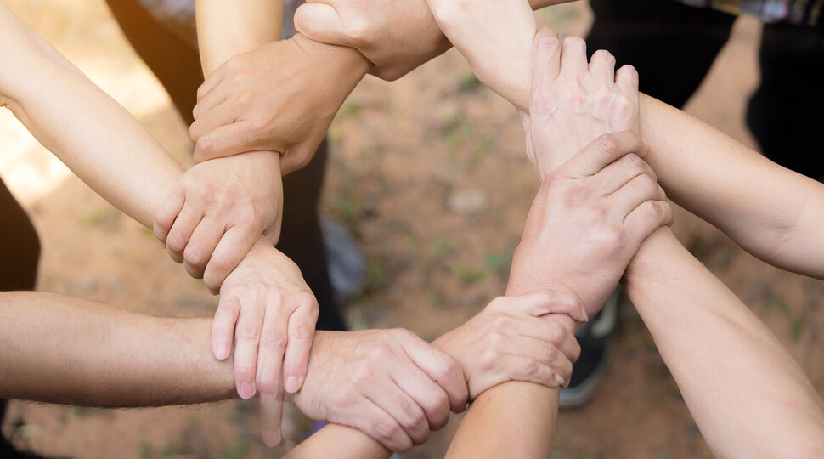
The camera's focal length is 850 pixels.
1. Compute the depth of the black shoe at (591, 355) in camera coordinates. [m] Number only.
1.26
